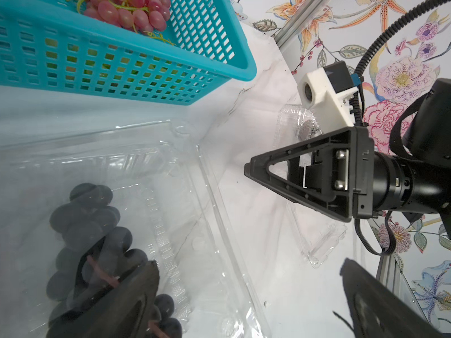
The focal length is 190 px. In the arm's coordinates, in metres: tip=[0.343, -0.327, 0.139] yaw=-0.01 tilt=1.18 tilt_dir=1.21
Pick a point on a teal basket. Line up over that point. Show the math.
Teal basket: at (49, 48)
Going straight down, the gripper lands at: (163, 284)
Offset right in the picture ~ -0.131 m
Offset up in the picture ~ 0.123 m
Picture right, in the arm's axes = (cos(yaw), sin(yaw)) = (cos(-0.01), sin(-0.01)) = (1.000, -0.010)
Picture up, in the arm's axes = (-sin(yaw), cos(yaw)) = (0.010, 1.000)
Move = offset right * picture right + offset up * picture up = -0.131 * (1.000, -0.010) + 0.123 * (0.010, 1.000) = (-0.130, 0.124) m
Target = tip + move = (0.343, -0.327) + (-0.130, 0.124) = (0.213, -0.203) m
Length of the move = sqrt((-0.130)**2 + 0.124**2) = 0.180 m
Lined up before moving (within 0.02 m)? 0.180 >= 0.02, so no
